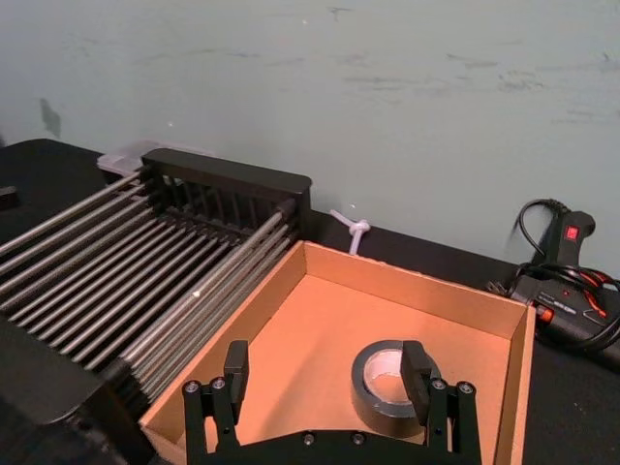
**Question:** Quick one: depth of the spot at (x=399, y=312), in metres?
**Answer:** 0.334 metres

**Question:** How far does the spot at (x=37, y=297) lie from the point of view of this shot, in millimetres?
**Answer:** 359 millimetres

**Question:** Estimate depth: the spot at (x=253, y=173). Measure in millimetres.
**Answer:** 378 millimetres

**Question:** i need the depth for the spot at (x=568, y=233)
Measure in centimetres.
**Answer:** 30.8 centimetres

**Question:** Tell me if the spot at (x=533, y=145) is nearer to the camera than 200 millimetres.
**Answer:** Nope

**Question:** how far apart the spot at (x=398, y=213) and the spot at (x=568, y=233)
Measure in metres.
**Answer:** 0.164 metres

